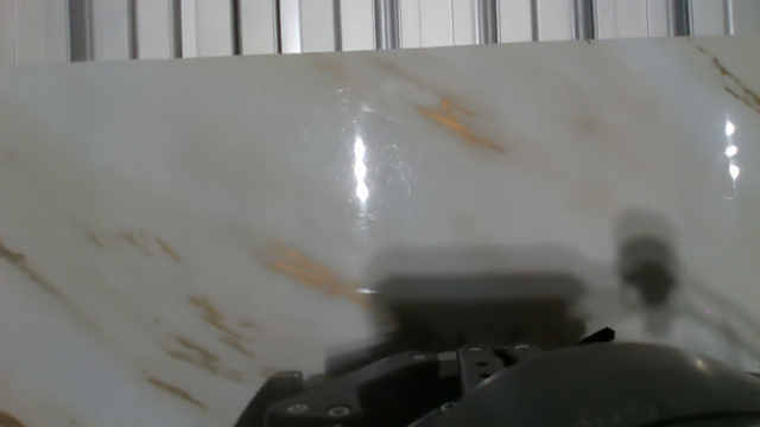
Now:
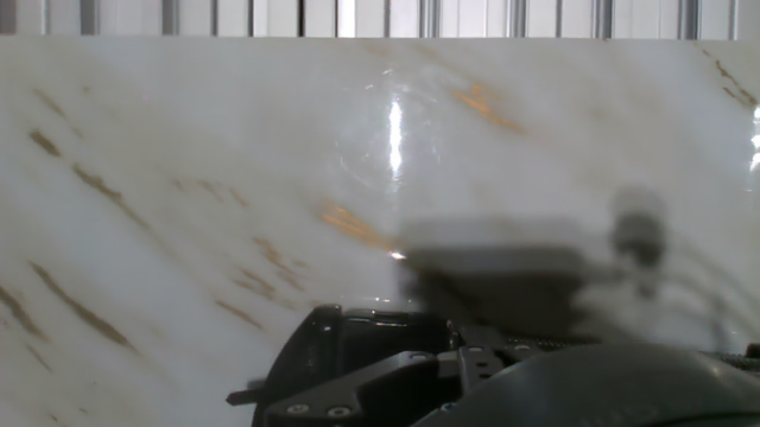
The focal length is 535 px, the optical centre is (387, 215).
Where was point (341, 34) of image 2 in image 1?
[285, 50]
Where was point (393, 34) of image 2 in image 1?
[346, 47]
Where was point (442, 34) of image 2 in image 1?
[402, 45]
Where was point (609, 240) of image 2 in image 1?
[614, 268]
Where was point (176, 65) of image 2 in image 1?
[87, 95]
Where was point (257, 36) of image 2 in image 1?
[185, 57]
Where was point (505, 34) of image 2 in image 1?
[474, 41]
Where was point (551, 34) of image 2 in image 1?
[527, 38]
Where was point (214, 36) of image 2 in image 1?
[133, 59]
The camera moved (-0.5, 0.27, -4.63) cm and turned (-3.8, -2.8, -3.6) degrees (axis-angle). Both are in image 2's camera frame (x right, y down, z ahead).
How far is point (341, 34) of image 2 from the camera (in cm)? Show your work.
Match in image 1: (285, 50)
Lens distortion: small
Corrected for the turn = (285, 50) rotated by (3.8, 2.8, 3.6) degrees = (322, 6)
Shift in y = 6 - 34 = -28 px
Pixels from centre = 6 - 215 = -209 px
Depth = (focal length * move down - pixels from centre * move ahead) / shift = (535 * 0.27 - (-209) * (-4.63)) / (-28) = (144.45 - 967.67) / (-28) = -823.22 / (-28) = 29.4 cm
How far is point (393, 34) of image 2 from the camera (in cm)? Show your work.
Match in image 1: (346, 47)
Lens distortion: small
Corrected for the turn = (346, 47) rotated by (3.8, 2.8, 3.6) degrees = (384, 6)
Shift in y = 6 - 34 = -28 px
Pixels from centre = 6 - 215 = -209 px
Depth = (focal length * move down - pixels from centre * move ahead) / shift = (535 * 0.27 - (-209) * (-4.63)) / (-28) = (144.45 - 967.67) / (-28) = -823.22 / (-28) = 29.4 cm
